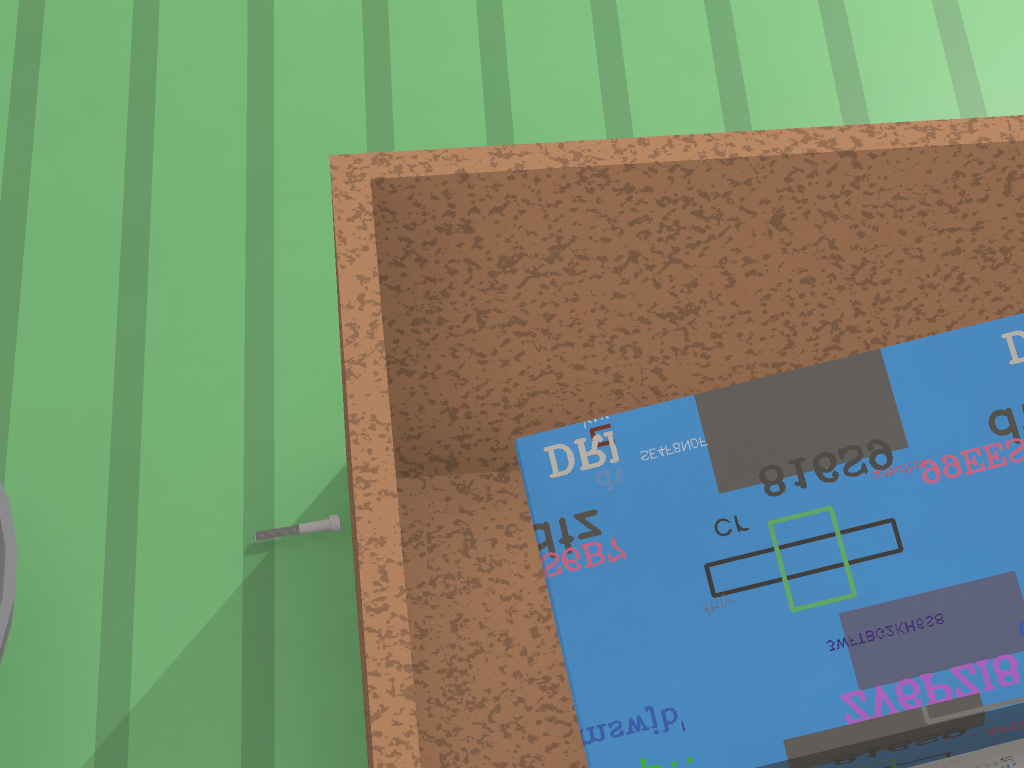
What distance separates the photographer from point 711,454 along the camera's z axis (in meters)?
0.700

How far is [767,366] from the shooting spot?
2.658 ft

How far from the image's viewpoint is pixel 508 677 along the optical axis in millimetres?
781

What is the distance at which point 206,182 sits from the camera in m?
0.921

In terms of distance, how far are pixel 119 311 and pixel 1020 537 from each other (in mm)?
317

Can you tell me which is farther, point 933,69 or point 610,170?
point 933,69

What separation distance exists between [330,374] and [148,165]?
0.366 ft

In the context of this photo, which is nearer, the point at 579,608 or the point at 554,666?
the point at 579,608

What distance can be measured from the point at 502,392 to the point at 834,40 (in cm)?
23.0

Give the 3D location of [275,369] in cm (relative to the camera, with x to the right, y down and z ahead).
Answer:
(-7.1, -0.4, 86.4)

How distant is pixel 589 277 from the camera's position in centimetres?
77.8

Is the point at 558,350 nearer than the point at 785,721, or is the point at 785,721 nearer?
the point at 785,721

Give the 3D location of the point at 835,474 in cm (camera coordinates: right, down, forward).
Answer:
(7.8, 2.2, 69.4)

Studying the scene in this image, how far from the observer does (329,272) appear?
2.928 feet

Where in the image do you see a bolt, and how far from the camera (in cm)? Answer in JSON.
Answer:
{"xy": [301, 528], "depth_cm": 81.6}

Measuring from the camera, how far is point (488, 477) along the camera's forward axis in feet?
2.725

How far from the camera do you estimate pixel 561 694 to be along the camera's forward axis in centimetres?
77.7

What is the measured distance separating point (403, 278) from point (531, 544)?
0.091 m
